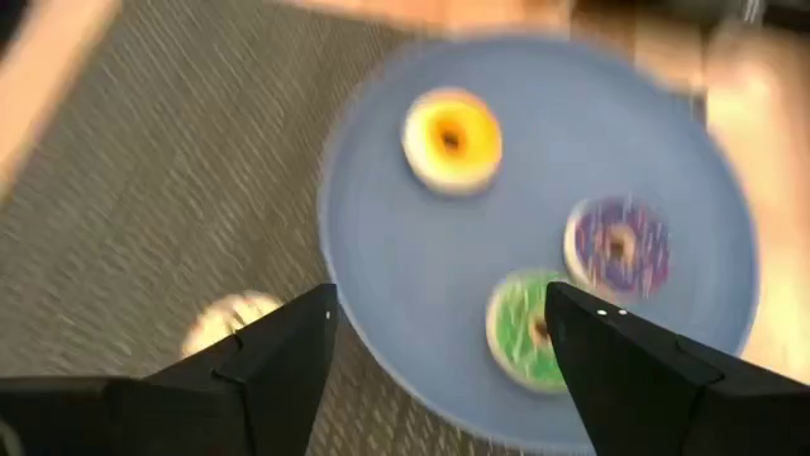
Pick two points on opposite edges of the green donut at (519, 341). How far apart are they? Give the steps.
True size ~ 4.5 cm
Edges: (526, 271), (526, 386)
Apparent size = 386 - 271 = 115 px
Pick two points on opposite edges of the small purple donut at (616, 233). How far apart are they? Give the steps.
True size ~ 4.5 cm
Edges: (566, 248), (668, 248)
Apparent size = 668 - 566 = 102 px
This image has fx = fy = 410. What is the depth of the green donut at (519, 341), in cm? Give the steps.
Distance = focal length * true size / apparent size = 410 * 4.5 / 115 = 16.0 cm
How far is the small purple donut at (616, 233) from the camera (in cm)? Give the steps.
Distance = focal length * true size / apparent size = 410 * 4.5 / 102 = 18.1 cm
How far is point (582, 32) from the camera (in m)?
0.236
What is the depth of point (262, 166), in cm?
18.8
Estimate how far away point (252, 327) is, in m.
0.079
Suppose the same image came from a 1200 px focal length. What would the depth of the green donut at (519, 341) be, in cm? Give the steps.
Distance = focal length * true size / apparent size = 1200 * 4.5 / 115 = 47.0 cm
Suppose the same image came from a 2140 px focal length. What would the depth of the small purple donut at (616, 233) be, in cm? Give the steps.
Distance = focal length * true size / apparent size = 2140 * 4.5 / 102 = 94.4 cm
